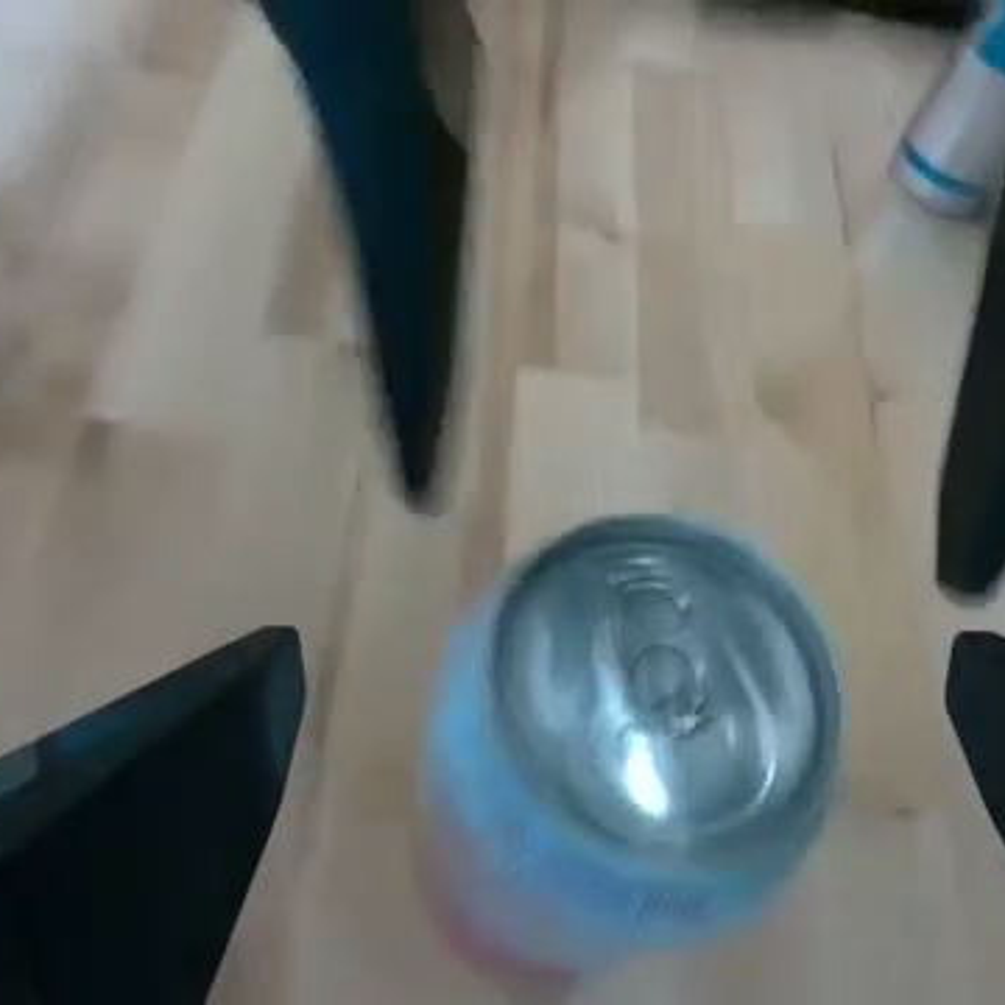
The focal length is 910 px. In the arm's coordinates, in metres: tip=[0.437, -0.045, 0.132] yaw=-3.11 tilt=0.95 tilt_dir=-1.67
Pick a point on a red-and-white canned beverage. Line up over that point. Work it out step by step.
Red-and-white canned beverage: at (629, 766)
Going straight down, the gripper lands at: (591, 734)
Gap right in the picture ≈ 0.006 m
Gap up in the picture ≈ -0.004 m
Picture right, in the arm's axes = (cos(yaw), sin(yaw)) = (cos(-3.11), sin(-3.11)) = (-1.000, -0.032)
Picture up, in the arm's axes = (-sin(yaw), cos(yaw)) = (0.032, -1.000)
Move = gap right × picture right + gap up × picture up = 0.006 × (-1.000, -0.032) + (-0.004) × (0.032, -1.000) = (-0.006, 0.004) m
Target = tip + move = (0.437, -0.045) + (-0.006, 0.004) = (0.431, -0.041) m
Length of the move = √((-0.006)² + 0.004²) = 0.007 m
Lined up before moving (within 0.02 m)? 0.007 < 0.02, so yes
